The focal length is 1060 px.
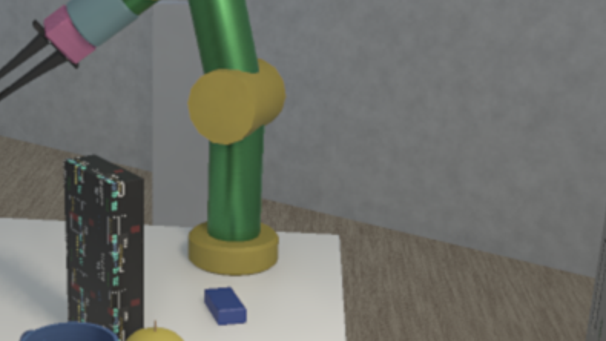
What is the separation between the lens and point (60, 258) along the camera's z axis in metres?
1.25

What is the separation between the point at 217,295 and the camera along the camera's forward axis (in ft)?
3.69

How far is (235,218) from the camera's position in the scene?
122.4 cm

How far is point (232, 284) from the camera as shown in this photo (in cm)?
120.0

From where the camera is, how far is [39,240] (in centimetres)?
130.0

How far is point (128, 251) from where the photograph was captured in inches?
38.52

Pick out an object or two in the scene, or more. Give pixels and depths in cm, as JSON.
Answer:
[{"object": "box", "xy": [105, 244], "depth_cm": 97.4}]
